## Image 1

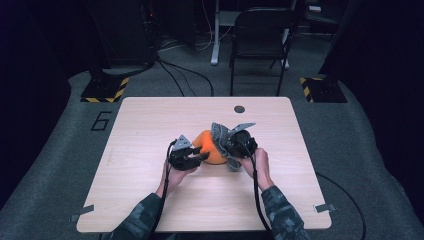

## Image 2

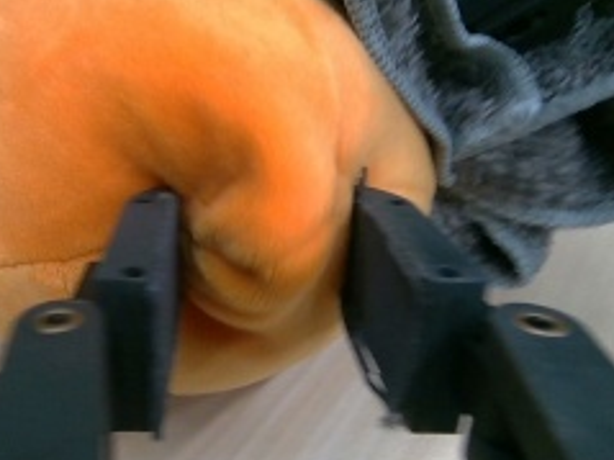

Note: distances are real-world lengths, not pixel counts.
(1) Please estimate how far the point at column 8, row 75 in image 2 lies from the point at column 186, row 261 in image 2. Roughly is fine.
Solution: approx. 4 centimetres
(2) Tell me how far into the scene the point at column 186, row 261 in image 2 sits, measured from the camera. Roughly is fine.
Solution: approx. 9 centimetres
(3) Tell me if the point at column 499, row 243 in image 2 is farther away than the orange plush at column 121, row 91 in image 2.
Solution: yes
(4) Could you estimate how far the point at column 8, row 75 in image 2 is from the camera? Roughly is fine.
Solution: approx. 8 centimetres
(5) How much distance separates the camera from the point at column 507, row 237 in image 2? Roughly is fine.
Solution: approx. 17 centimetres
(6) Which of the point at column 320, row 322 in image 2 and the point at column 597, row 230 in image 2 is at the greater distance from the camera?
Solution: the point at column 597, row 230 in image 2
